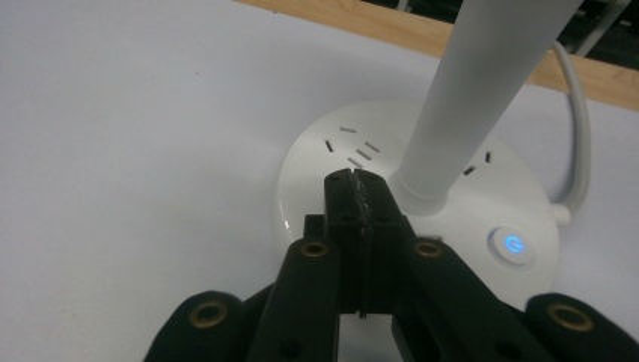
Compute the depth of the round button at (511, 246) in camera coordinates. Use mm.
121 millimeters

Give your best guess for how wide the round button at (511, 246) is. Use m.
0.017 meters

